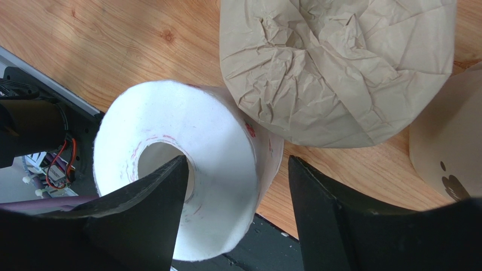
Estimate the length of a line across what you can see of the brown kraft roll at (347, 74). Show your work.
Real size: about 9.6 cm
Edges: (221, 74), (451, 74)
Size in the image = 451 - 221 = 230 px
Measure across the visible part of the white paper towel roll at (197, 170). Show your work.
Real size: about 10.3 cm
Edges: (115, 100), (253, 218)
Size in the image = sqrt((253 - 115)^2 + (218 - 100)^2) = 182 px
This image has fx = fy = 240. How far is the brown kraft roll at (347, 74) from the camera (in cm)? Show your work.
Distance = focal length * real size / size in the image = 240 * 9.6 / 230 = 10.0 cm
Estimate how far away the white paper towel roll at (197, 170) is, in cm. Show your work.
Distance = focal length * real size / size in the image = 240 * 10.3 / 182 = 13.6 cm
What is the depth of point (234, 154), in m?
0.124
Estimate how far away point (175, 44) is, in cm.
24.9
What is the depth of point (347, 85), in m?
0.097
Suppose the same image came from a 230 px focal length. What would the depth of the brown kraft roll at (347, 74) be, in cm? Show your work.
Distance = focal length * real size / size in the image = 230 * 9.6 / 230 = 9.6 cm
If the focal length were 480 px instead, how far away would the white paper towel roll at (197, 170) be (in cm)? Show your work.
Distance = focal length * real size / size in the image = 480 * 10.3 / 182 = 27.2 cm
